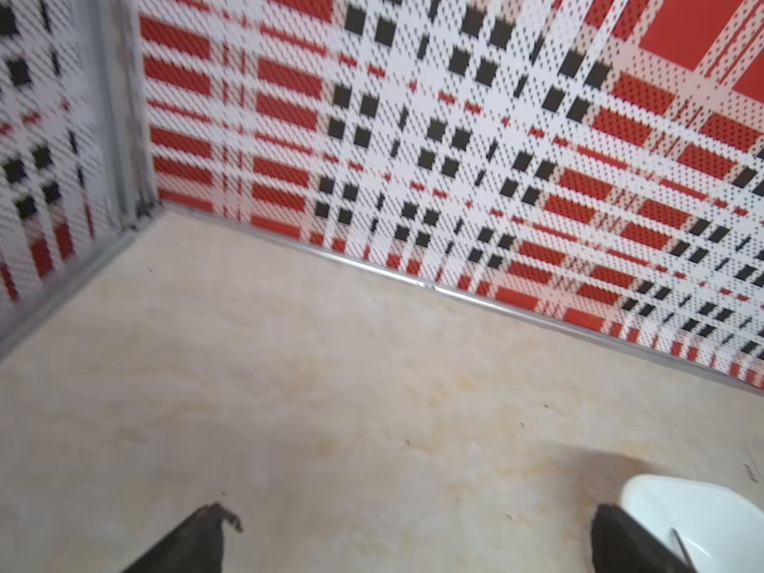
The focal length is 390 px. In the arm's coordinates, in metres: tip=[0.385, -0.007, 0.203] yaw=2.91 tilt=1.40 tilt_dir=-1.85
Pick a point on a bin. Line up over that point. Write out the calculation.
Bin: at (743, 535)
Where the gripper would land: below the picture
Error right in the picture ≈ 0.335 m
Error up in the picture ≈ 0.102 m
Picture right, in the arm's axes = (cos(yaw), sin(yaw)) = (cos(2.91), sin(2.91)) = (-0.973, 0.230)
Picture up, in the arm's axes = (-sin(yaw), cos(yaw)) = (-0.230, -0.973)
Move = error right × picture right + error up × picture up = 0.335 × (-0.973, 0.230) + 0.102 × (-0.230, -0.973) = (-0.349, -0.022) m
Target = tip + move = (0.385, -0.007) + (-0.349, -0.022) = (0.036, -0.029) m
Length of the move = √((-0.349)² + (-0.022)²) = 0.350 m
Lined up before moving (within 0.02 m)? 0.350 ≥ 0.02, so no
